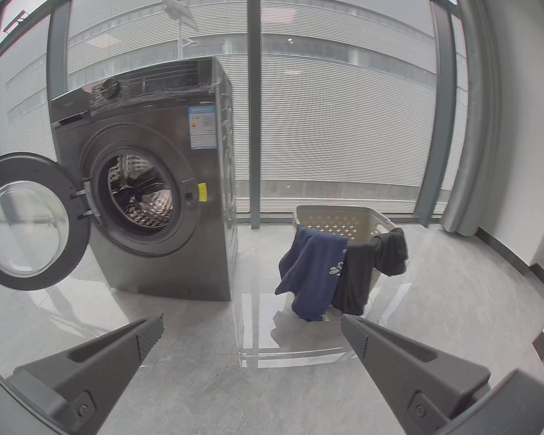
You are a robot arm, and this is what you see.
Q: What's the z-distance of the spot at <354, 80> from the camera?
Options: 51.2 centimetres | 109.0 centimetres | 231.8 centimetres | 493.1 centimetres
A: 109.0 centimetres
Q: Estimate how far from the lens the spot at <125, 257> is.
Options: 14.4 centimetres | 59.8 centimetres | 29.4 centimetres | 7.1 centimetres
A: 59.8 centimetres
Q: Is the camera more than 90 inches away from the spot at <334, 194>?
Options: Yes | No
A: No
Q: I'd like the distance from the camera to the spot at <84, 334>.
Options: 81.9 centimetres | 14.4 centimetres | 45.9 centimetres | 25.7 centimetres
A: 45.9 centimetres
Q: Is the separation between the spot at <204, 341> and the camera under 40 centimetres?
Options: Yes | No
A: No
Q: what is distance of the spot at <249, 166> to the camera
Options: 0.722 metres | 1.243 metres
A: 1.243 metres
